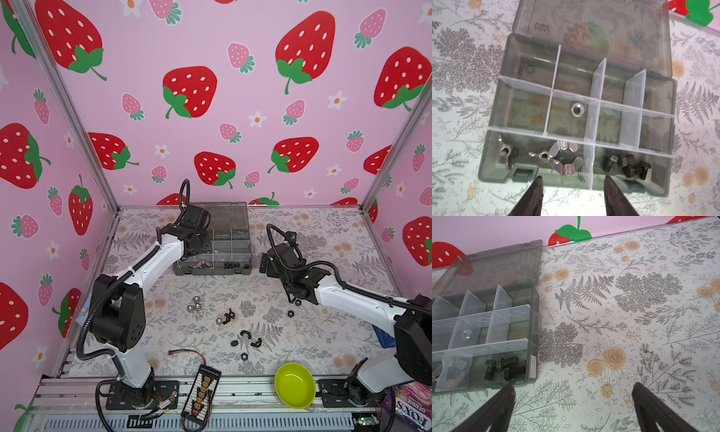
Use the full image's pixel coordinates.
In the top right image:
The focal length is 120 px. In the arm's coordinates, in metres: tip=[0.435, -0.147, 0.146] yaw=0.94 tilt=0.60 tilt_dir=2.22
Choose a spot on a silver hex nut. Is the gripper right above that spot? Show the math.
Silver hex nut: at (577, 110)
Spot straight below the gripper: (559, 151)
Error right in the image ≈ 0.034 m
Error up in the image ≈ 0.069 m
Image right, in the arm's axes = (cos(yaw), sin(yaw)) = (cos(0.94), sin(0.94)) = (0.590, 0.808)
Image up, in the arm's axes = (-sin(yaw), cos(yaw)) = (-0.808, 0.590)
Move = error right * image right + error up * image up = 0.034 * (0.590, 0.808) + 0.069 * (-0.808, 0.590) = (-0.036, 0.068) m
New position = tip + move = (0.435, -0.147) + (-0.036, 0.068) = (0.399, -0.079) m
Length of the move = sqrt((-0.036)^2 + 0.068^2) = 0.077 m
Lined up (within 0.02 m)? 0.077 >= 0.02, so no
